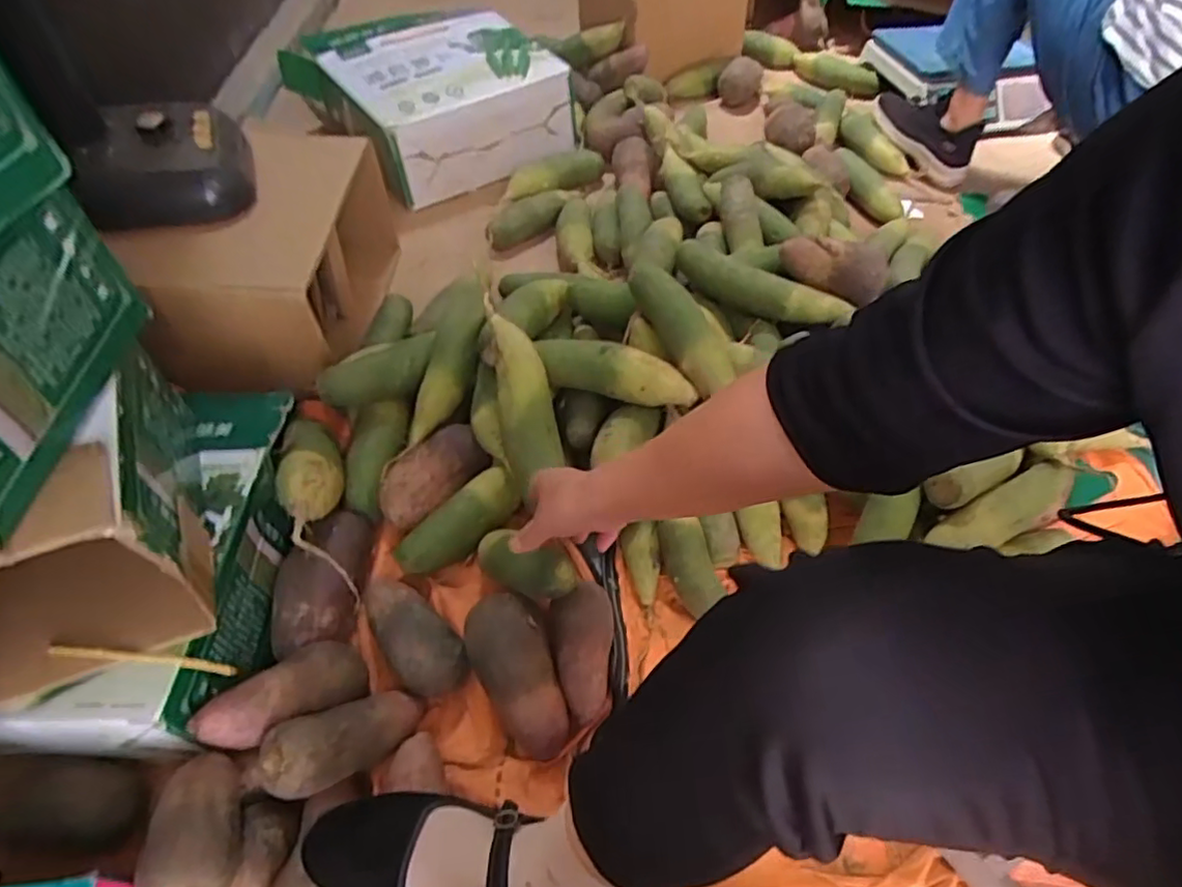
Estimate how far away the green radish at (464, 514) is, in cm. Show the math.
Endpoints: (404, 573), (512, 482)
Physical size ~ 16.0 cm
Size in the image = sqrt((512 - 404)**2 + (573 - 482)**2) = 141 px
Focal length ~ 630 px
Distance from the camera = focal length * physical size / size in the image = 630 * 16.0 / 141 = 71.5 cm
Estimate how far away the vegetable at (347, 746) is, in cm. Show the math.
Endpoints: (256, 779), (420, 706)
Physical size ~ 16.0 cm
Size in the image = sqrt((420 - 256)**2 + (779 - 706)**2) = 180 px
Distance from the camera = focal length * physical size / size in the image = 630 * 16.0 / 180 = 56.0 cm
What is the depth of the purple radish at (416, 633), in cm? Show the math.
Endpoints: (377, 580), (438, 700)
Physical size ~ 13.8 cm
Size in the image = sqrt((438 - 377)**2 + (700 - 580)**2) = 135 px
Distance from the camera = focal length * physical size / size in the image = 630 * 13.8 / 135 = 64.4 cm
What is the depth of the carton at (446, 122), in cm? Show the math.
Endpoints: (280, 77), (569, 77)
Physical size ~ 52.4 cm
Size in the image = 569 - 280 = 289 px
Distance from the camera = focal length * physical size / size in the image = 630 * 52.4 / 289 = 114.2 cm
